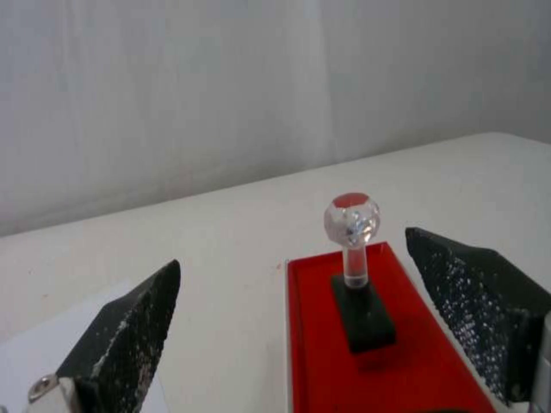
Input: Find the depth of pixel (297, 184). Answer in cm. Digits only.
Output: 41.9
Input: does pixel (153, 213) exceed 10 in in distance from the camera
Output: Yes.
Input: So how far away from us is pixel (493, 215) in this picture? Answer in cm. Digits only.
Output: 24.9
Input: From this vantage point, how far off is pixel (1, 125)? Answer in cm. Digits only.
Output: 46.7
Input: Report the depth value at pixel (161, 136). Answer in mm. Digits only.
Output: 460
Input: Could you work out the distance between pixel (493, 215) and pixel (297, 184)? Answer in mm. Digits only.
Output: 240
